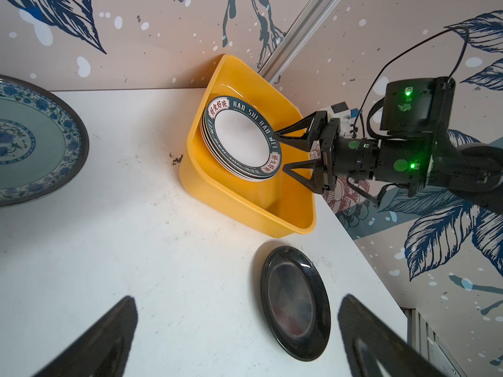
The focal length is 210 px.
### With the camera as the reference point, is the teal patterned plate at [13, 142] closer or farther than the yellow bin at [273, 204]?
closer

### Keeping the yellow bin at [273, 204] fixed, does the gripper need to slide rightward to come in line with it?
Yep.

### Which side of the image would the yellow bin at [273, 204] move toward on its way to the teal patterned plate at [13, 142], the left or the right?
left

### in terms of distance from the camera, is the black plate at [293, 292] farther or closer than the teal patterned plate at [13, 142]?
farther

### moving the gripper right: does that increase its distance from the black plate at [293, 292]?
Nope.

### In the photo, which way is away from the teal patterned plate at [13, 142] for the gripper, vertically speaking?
down

